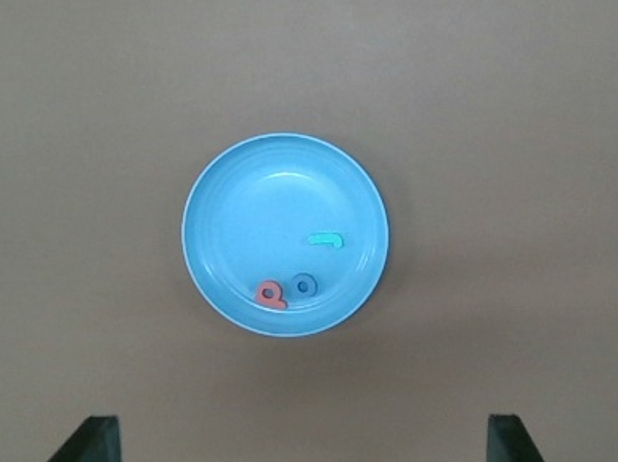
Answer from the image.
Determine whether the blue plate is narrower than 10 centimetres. No.
